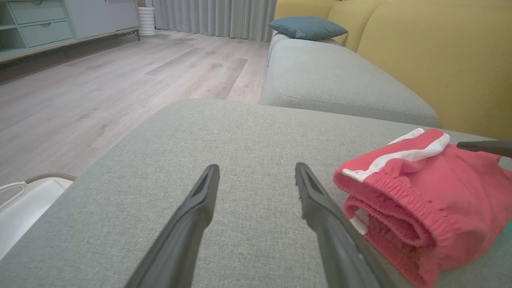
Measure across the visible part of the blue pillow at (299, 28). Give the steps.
True size ~ 57.8 cm
Edge pixels: (272, 28), (344, 28)
Apparent size = 344 - 272 = 72 px
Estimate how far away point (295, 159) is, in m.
0.272
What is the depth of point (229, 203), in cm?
21.0
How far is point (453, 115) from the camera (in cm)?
58.9
